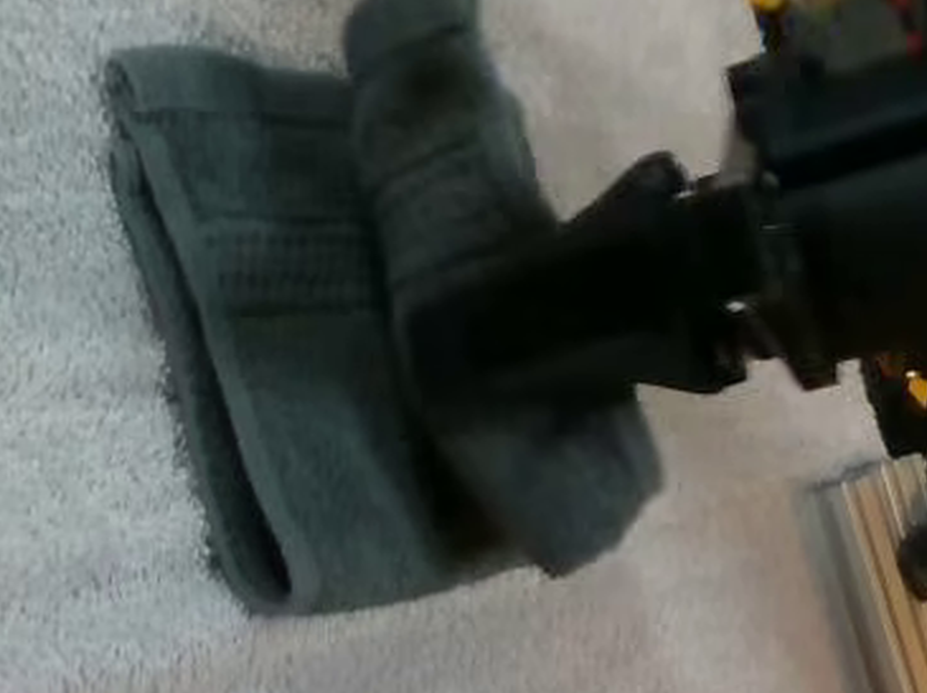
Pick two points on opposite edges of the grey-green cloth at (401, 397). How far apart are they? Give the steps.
Physical span ≈ 14.5 cm
Endpoints: (300, 73), (458, 580)
Apparent span = sqrt((458 - 300)^2 + (580 - 73)^2) = 531 px
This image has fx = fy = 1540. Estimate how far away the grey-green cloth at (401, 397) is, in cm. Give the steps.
Distance from the camera = focal length * physical span / apparent span = 1540 * 14.5 / 531 = 42.1 cm
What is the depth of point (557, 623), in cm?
45.5
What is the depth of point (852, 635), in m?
0.581
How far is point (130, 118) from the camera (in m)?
0.378
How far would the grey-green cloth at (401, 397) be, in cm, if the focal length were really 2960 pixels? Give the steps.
Distance from the camera = focal length * physical span / apparent span = 2960 * 14.5 / 531 = 80.8 cm
